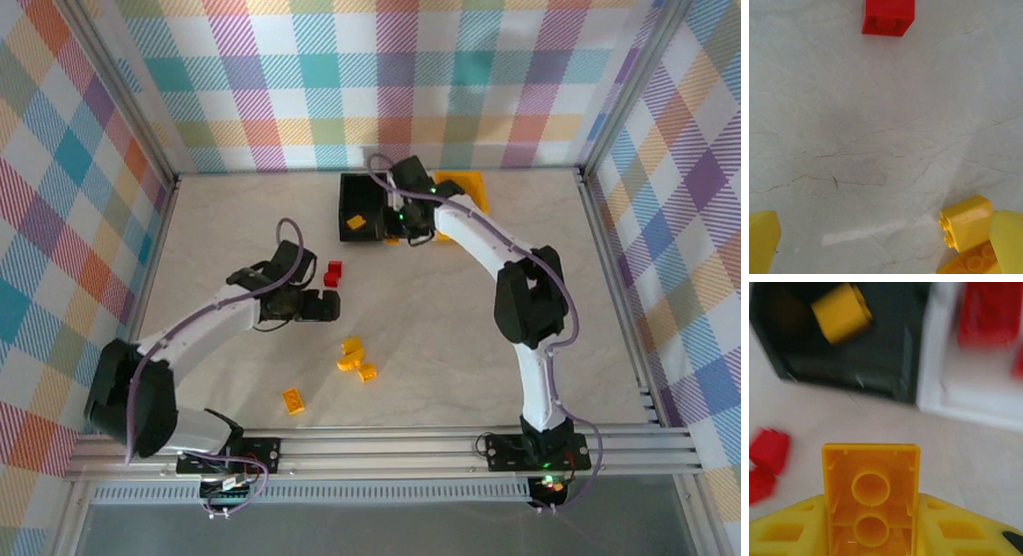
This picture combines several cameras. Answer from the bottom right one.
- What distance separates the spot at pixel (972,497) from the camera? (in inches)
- About 7.5 in.
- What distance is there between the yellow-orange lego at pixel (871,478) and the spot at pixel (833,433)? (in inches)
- About 5.7 in.
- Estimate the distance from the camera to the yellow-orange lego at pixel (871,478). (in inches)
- About 3.2 in.
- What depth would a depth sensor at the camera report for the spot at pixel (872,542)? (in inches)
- About 3.1 in.
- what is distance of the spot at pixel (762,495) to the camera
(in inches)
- About 8.4 in.
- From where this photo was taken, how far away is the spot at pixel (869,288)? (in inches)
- About 8.1 in.
